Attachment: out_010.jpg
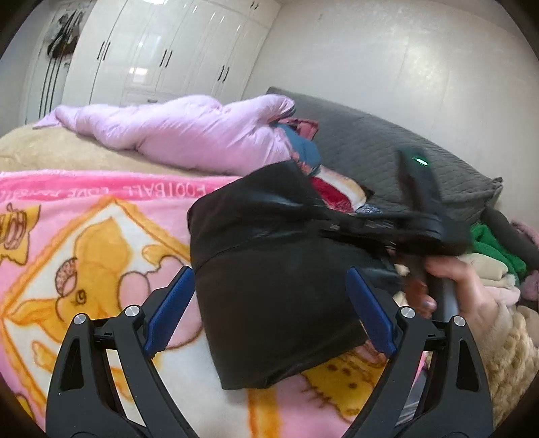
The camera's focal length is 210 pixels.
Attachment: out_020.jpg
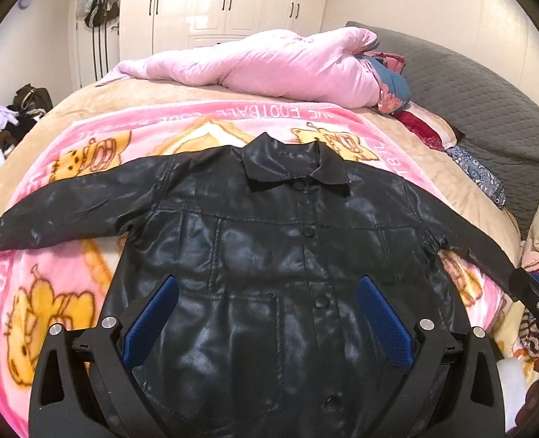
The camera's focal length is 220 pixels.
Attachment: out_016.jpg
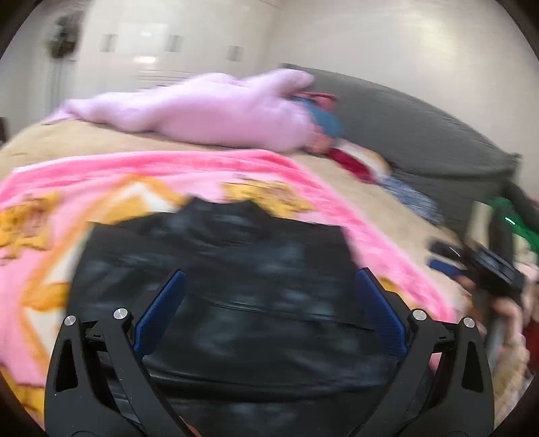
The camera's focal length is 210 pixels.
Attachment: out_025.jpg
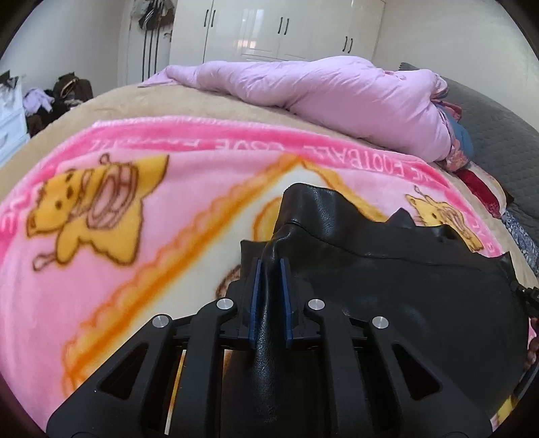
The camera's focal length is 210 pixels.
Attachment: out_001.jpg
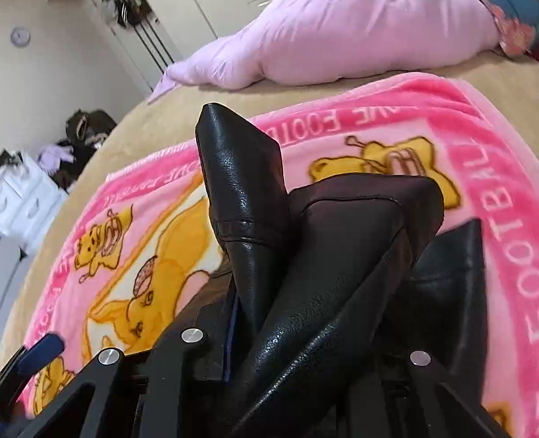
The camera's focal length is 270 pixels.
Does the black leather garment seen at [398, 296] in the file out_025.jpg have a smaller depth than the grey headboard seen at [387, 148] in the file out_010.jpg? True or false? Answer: True.
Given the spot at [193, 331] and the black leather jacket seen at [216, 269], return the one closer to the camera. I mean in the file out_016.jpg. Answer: The spot at [193, 331].
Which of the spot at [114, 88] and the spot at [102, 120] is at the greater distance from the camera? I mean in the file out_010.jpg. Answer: The spot at [114, 88].
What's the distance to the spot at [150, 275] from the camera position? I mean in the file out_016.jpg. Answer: About 20.8 cm.
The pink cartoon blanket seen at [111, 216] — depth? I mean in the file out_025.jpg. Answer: About 17.9 cm.
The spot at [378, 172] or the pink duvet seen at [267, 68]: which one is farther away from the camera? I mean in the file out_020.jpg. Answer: The pink duvet seen at [267, 68].
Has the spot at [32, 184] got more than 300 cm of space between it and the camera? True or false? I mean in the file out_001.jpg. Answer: False.
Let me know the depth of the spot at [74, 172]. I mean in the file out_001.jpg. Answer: About 156.2 cm.
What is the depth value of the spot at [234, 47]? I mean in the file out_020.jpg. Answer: About 66.9 cm.
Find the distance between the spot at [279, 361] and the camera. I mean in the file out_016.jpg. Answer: About 19.0 cm.
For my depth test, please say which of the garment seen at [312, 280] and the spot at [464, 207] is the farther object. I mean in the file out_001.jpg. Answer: The spot at [464, 207].
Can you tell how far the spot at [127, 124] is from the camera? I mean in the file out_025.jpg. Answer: About 36.0 cm.
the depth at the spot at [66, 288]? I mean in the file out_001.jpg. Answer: About 51.2 cm.
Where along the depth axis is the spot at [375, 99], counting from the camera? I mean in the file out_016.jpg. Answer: About 114.4 cm.
